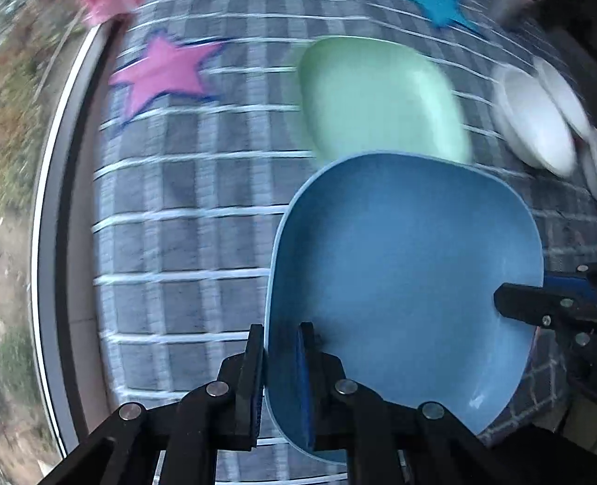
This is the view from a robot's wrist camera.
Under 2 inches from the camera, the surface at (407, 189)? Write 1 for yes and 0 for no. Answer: 0
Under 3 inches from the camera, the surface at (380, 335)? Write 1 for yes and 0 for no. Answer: 0
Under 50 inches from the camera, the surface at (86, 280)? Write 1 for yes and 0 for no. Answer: 1
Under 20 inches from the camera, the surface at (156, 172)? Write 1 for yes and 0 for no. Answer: 1
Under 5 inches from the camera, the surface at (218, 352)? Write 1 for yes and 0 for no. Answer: 0
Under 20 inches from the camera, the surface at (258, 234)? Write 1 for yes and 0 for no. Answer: 1
